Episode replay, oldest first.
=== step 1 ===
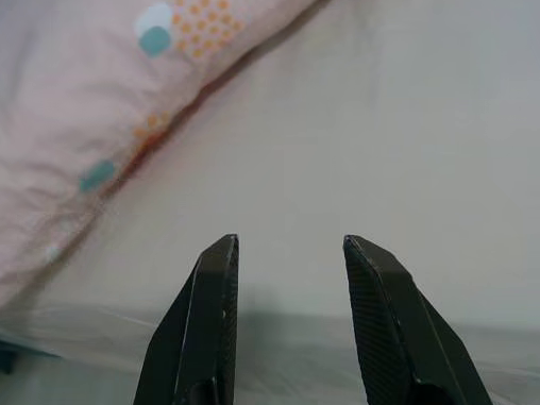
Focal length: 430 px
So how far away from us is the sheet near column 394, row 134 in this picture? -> ~363 millimeters
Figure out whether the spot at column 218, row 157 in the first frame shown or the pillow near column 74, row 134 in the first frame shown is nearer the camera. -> the pillow near column 74, row 134 in the first frame shown
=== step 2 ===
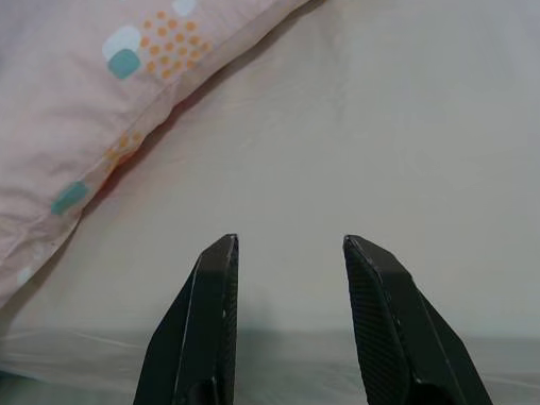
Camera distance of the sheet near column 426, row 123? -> ~372 millimeters
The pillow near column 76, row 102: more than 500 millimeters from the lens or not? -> no
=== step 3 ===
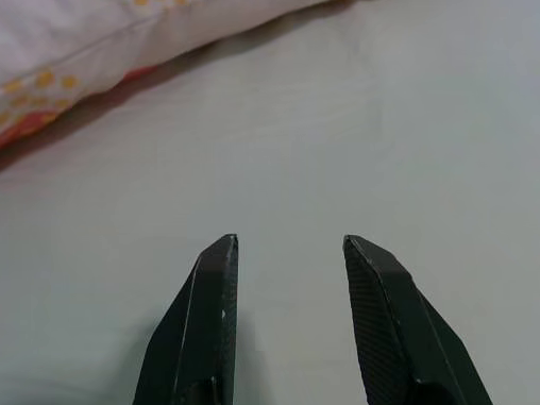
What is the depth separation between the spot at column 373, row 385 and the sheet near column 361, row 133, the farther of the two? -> ~184 millimeters
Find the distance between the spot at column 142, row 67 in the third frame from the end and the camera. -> ~344 millimeters
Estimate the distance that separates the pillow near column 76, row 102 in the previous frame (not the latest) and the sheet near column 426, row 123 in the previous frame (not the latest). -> ~291 millimeters
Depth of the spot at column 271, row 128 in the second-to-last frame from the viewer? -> ~403 millimeters
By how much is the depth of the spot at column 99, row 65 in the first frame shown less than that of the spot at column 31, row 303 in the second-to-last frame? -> 51 millimeters
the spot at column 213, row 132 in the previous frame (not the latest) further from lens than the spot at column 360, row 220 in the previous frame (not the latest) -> yes
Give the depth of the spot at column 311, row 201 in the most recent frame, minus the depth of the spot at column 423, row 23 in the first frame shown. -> -166 millimeters
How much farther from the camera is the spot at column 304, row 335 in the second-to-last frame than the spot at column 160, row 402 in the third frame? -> 276 millimeters
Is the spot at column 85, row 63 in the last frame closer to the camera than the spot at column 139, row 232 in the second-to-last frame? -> yes
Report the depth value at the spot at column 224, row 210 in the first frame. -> ~376 millimeters
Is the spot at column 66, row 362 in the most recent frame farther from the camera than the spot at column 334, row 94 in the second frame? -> no
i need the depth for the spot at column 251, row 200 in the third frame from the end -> ~374 millimeters
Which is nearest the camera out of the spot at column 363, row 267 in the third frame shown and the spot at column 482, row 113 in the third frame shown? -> the spot at column 363, row 267 in the third frame shown
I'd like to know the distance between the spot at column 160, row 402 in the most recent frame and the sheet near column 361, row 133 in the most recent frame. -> ~230 millimeters
